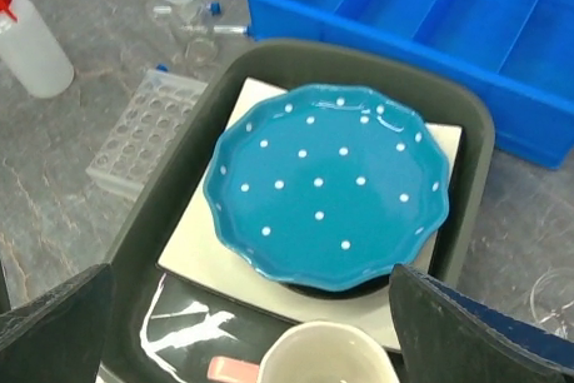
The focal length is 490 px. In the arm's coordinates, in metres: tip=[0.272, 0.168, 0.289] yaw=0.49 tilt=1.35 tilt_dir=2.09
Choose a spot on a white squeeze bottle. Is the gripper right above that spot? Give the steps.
White squeeze bottle: at (13, 26)
Where the gripper would land: (280, 381)
Offset right in the picture: about -0.252 m
Offset up in the picture: about 0.331 m
Picture right, in the arm's axes = (cos(yaw), sin(yaw)) = (cos(0.49), sin(0.49)) = (0.882, 0.471)
Picture up, in the arm's axes = (-sin(yaw), cos(yaw)) = (-0.471, 0.882)
Move = offset right * picture right + offset up * picture up = -0.252 * (0.882, 0.471) + 0.331 * (-0.471, 0.882) = (-0.378, 0.173) m
New position = tip + move = (0.272, 0.168) + (-0.378, 0.173) = (-0.106, 0.341) m
Distance to move = sqrt((-0.378)^2 + 0.173^2) = 0.416 m
Lined up (within 0.02 m)? 0.416 >= 0.02, so no
